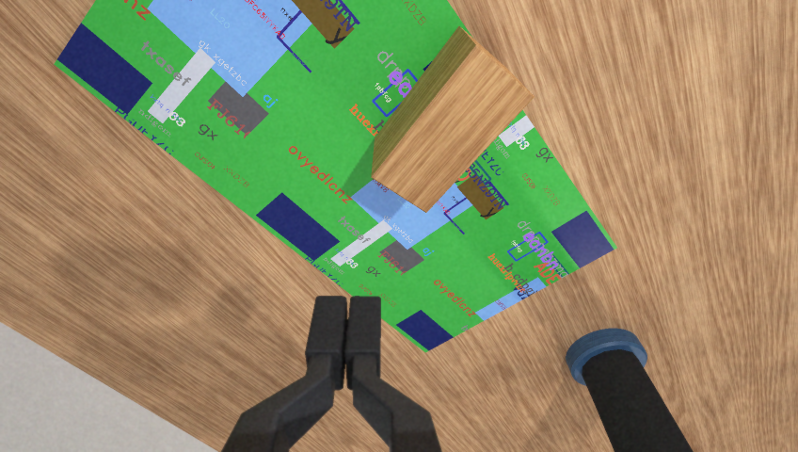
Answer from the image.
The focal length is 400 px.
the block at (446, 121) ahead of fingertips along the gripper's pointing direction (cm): 16
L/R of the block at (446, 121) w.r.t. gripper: right
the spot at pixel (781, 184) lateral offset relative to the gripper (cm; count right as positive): 38
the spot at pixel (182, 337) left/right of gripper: left
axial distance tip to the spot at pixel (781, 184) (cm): 23
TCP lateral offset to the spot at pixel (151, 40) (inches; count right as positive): -6
